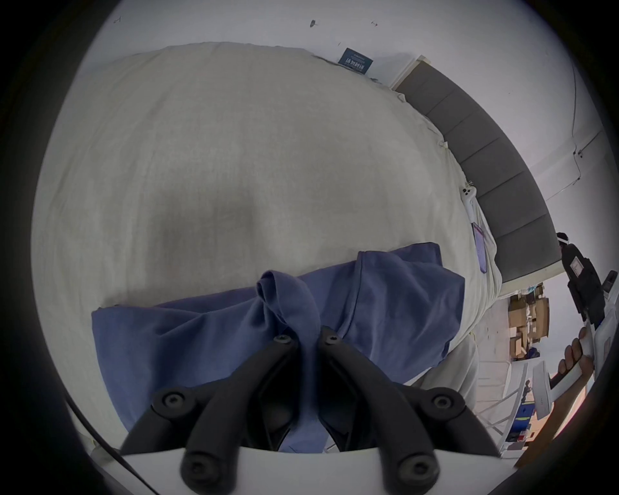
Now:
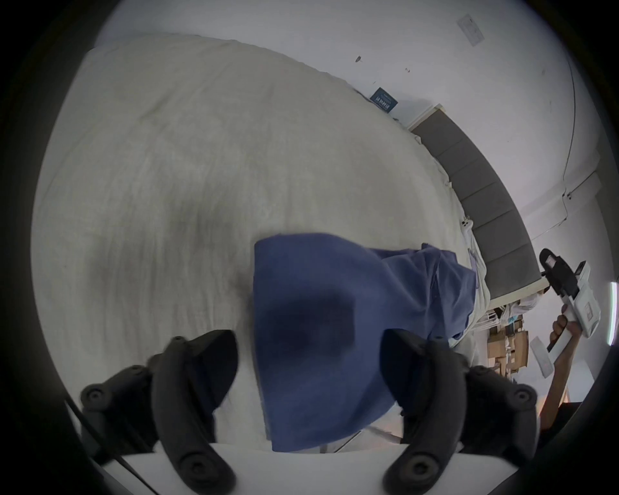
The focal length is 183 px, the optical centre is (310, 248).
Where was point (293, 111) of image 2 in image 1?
[172, 122]
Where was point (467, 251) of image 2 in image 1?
[471, 227]
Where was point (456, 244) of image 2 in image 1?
[452, 222]
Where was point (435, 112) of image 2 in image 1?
[418, 65]
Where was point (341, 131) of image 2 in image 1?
[242, 116]
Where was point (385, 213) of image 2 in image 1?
[286, 219]
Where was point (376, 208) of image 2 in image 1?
[267, 217]
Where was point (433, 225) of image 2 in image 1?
[407, 206]
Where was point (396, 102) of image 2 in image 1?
[370, 61]
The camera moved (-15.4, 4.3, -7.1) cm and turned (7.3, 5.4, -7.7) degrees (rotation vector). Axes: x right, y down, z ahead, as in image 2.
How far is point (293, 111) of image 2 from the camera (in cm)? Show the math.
In image 1: (172, 122)
Lens distortion: too large to triangulate
Depth ≈ 23.8 cm
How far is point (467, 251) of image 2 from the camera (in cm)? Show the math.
In image 1: (471, 227)
Lens distortion: too large to triangulate
Depth ≈ 53.9 cm
